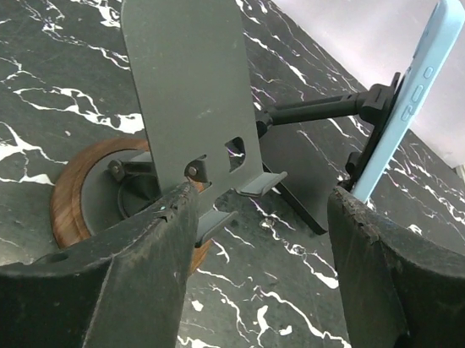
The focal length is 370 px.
### Looking through the wrist camera, on which side of the gripper would you find the blue phone: left or right?
right

### From the camera's own point of view, is the blue phone toward its right or left?
right

